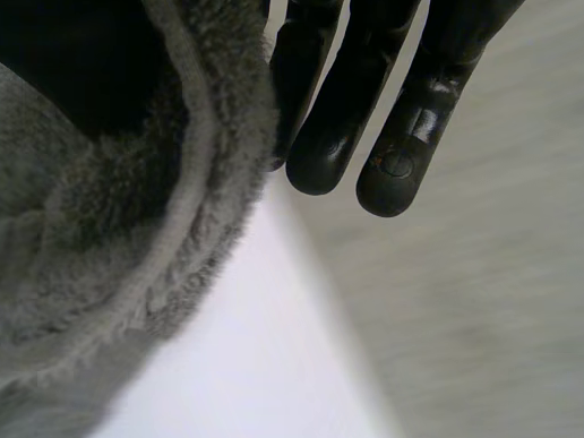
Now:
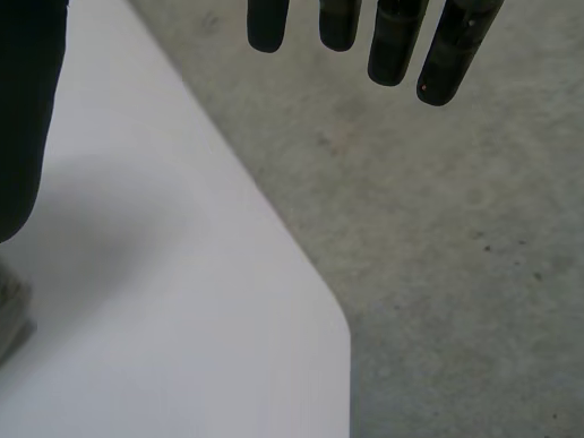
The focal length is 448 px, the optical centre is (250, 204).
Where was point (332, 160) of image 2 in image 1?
[441, 383]
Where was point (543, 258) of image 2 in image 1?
out of view
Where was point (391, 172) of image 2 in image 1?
[504, 411]
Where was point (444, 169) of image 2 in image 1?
[568, 424]
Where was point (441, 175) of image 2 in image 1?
[565, 431]
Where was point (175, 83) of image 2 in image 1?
[302, 282]
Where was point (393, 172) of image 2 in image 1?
[507, 412]
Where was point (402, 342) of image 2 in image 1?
out of view
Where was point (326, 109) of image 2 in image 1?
[440, 333]
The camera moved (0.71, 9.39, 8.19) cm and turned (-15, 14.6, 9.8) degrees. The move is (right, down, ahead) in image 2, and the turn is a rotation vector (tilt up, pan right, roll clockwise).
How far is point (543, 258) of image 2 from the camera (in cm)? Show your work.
Same point in image 1: out of view, so can't triangulate
Estimated depth: about 55.3 cm
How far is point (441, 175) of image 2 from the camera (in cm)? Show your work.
Same point in image 1: (565, 431)
Lens distortion: small
Without the rotation = (565, 431) rotated by (15, -14.6, -9.8) degrees = (420, 244)
Parallax in y = 244 - 175 = 69 px
Pixels from centre = 244 - 204 = 40 px
Depth = (focal length * move down - pixels from centre * move ahead) / parallax = (448 * 9.39 - 40 * 8.19) / 69 = (4206.72 - 327.6) / 69 = 3879.12 / 69 = 56.2 cm
